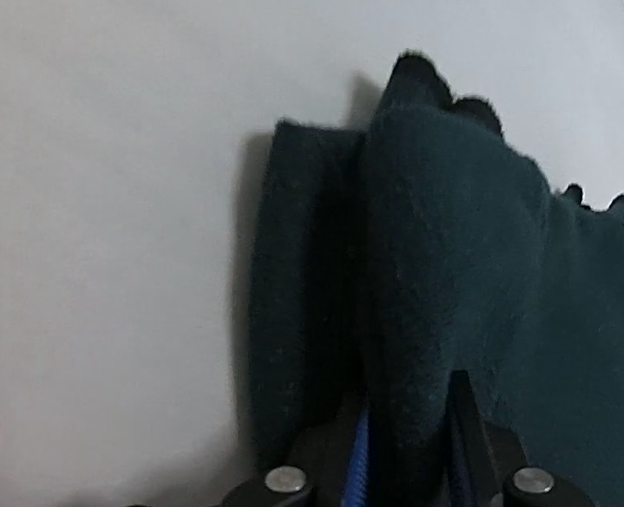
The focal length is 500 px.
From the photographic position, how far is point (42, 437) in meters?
0.080

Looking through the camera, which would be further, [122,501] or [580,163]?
[580,163]

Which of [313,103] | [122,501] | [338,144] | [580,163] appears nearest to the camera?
[122,501]

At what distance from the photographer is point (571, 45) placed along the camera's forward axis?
406 millimetres

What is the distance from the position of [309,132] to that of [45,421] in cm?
9.2

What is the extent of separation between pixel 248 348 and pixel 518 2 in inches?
13.66

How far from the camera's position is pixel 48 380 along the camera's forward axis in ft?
0.276

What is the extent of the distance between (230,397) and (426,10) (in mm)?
201

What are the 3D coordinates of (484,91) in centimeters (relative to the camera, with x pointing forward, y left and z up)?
(24.2, -8.8, 8.5)

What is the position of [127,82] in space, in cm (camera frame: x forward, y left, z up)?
(11.0, 4.5, 4.0)

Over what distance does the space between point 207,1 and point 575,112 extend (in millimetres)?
331

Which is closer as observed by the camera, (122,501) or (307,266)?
(122,501)

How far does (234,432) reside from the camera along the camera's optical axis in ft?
0.353

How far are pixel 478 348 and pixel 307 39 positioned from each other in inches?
4.37

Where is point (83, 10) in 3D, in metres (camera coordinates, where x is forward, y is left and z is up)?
(0.104, 0.059, 0.058)

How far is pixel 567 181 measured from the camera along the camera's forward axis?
29.9 cm

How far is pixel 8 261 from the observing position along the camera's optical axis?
8.4 centimetres

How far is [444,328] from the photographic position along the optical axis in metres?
0.104

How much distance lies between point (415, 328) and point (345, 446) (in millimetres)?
30

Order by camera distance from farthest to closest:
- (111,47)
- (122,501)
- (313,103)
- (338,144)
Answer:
(313,103) → (338,144) → (111,47) → (122,501)

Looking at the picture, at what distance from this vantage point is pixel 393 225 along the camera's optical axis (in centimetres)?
10.9

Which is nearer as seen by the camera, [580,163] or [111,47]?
[111,47]

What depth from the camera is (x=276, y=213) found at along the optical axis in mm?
119
